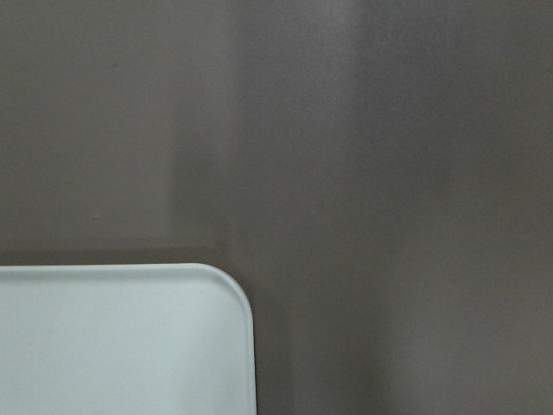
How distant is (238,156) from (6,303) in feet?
0.580

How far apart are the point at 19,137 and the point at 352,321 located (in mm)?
235

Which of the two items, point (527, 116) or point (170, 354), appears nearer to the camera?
point (527, 116)

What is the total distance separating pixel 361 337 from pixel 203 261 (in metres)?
0.101

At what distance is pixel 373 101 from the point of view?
22.0 cm

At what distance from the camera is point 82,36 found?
0.244 meters

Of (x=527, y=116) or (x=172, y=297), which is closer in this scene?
(x=527, y=116)

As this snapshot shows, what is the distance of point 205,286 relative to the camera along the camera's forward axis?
23.4 cm

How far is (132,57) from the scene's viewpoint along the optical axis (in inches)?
9.43

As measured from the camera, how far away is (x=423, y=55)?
21.6 cm

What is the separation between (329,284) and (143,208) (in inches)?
4.71

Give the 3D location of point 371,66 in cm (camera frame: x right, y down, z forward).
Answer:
(5.1, -7.7, 22.0)

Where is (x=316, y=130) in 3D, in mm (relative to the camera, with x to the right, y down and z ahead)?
(22, -43, 225)

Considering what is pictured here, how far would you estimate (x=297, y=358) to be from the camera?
232 mm

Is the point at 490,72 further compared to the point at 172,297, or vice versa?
the point at 172,297

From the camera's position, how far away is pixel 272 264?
23.2cm

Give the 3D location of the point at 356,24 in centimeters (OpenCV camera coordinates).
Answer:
(4.3, -10.0, 22.0)

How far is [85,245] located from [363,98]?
0.189 meters

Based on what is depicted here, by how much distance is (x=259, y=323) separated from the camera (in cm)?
23.5

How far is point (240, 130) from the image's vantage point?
0.760 feet
